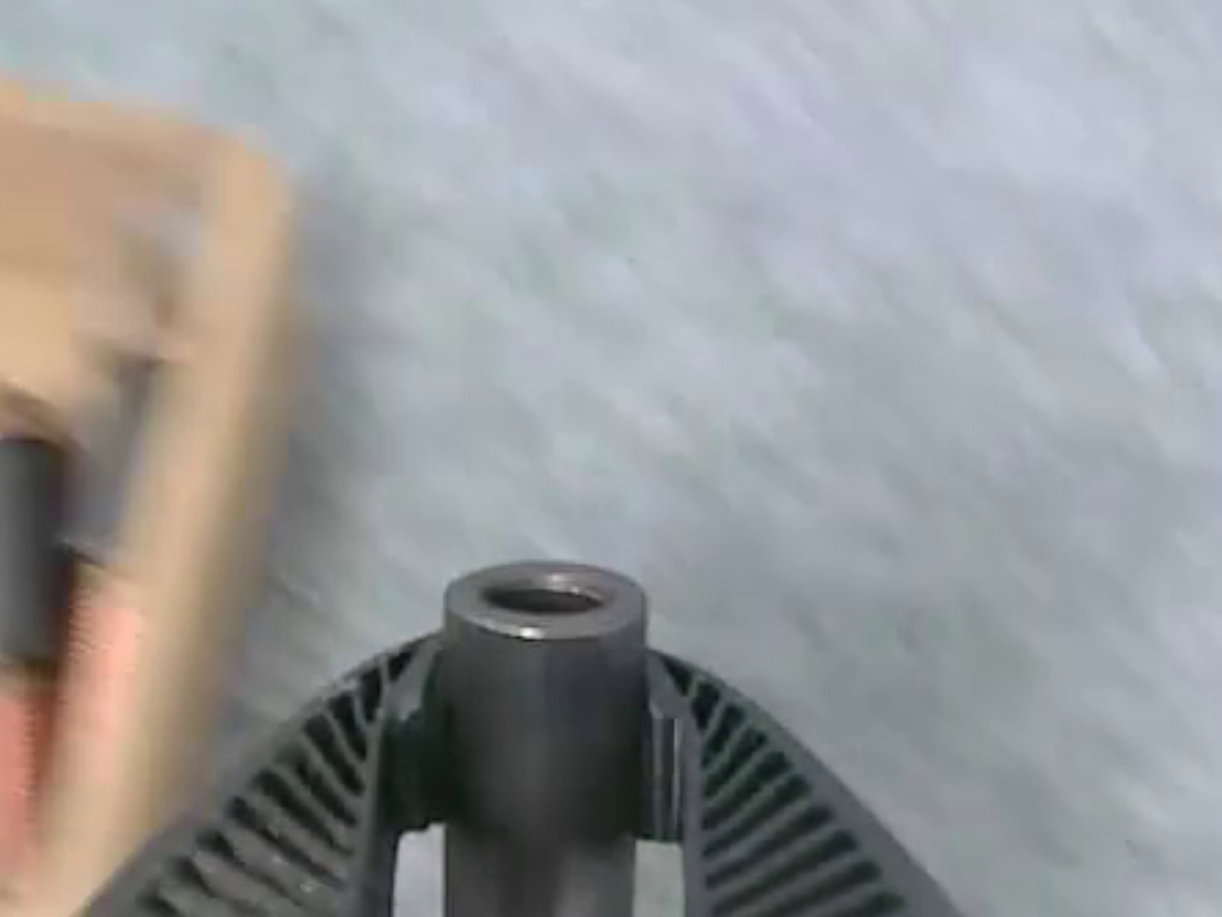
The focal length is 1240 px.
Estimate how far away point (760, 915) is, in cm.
9.2
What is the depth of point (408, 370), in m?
0.237
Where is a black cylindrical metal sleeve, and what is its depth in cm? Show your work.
Position in the image: (538, 681)
Endpoints: (447, 775), (639, 775)
Apparent size = 639 - 447 = 192 px
Real size ≈ 1.8 cm
Depth = focal length × real size / apparent size = 1240 × 1.8 / 192 = 11.6 cm
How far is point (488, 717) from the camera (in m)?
0.114
